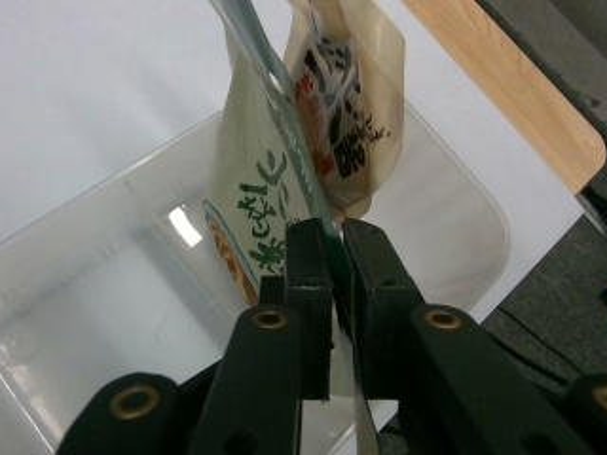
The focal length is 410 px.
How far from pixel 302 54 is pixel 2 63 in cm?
19.8

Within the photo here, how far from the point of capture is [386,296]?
0.08 meters

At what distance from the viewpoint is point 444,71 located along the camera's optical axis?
1.048ft

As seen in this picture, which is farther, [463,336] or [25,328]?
[25,328]

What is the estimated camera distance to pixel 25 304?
21.1 centimetres

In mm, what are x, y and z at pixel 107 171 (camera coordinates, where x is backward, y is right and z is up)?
(-241, -116, 33)

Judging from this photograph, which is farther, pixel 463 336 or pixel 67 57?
pixel 67 57

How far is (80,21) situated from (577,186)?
15.49 inches

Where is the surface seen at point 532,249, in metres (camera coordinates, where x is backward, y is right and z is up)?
(-0.291, 0.160, -0.015)

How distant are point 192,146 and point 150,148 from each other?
49mm

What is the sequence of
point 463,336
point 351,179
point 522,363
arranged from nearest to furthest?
point 463,336 → point 351,179 → point 522,363

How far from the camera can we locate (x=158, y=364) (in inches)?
8.50

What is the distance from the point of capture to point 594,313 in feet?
3.44

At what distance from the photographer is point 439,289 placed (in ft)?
0.84

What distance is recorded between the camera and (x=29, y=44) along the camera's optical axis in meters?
0.25

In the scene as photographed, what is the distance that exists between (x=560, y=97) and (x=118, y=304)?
392 millimetres

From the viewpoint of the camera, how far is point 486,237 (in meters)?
0.19
